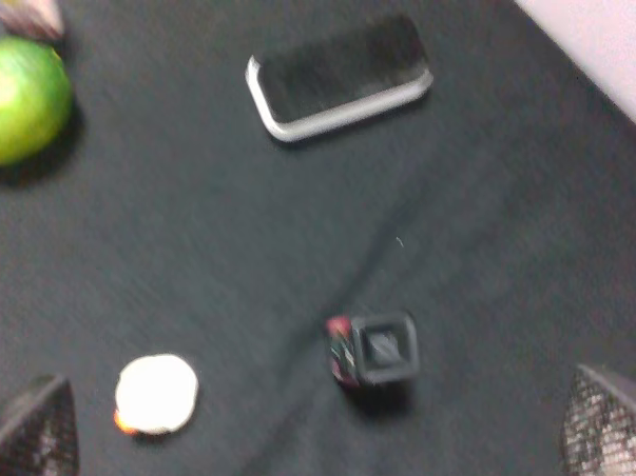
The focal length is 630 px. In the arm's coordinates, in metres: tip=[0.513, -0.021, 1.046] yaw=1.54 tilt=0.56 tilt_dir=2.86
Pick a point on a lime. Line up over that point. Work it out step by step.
Lime: at (16, 86)
Going straight down, the gripper lands at: (230, 371)
Gap right in the image: about -0.132 m
Gap up in the image: about 0.172 m
Image right, in the arm's axes = (cos(yaw), sin(yaw)) = (cos(1.54), sin(1.54)) = (0.031, 1.000)
Image up, in the arm's axes = (-sin(yaw), cos(yaw)) = (-1.000, 0.031)
Move = gap right * image right + gap up * image up = -0.132 * (0.031, 1.000) + 0.172 * (-1.000, 0.031) = (-0.176, -0.127) m
New position = tip + move = (0.513, -0.021) + (-0.176, -0.127) = (0.337, -0.148) m
Length of the move = sqrt((-0.176)^2 + (-0.127)^2) = 0.217 m
Lined up to begin with (within 0.02 m)? 0.217 >= 0.02, so no
